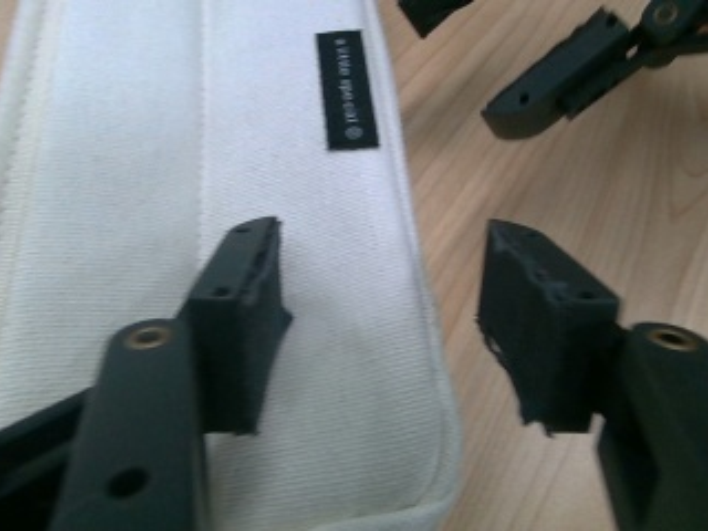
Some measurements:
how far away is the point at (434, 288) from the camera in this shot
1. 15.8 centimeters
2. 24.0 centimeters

1

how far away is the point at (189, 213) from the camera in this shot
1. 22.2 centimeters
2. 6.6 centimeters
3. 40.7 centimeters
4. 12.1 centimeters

4

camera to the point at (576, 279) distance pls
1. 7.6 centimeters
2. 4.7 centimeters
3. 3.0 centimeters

1

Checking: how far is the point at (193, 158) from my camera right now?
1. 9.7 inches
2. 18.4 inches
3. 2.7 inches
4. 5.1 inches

4

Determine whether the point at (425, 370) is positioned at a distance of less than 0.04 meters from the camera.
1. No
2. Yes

1

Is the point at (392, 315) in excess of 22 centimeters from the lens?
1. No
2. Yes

1

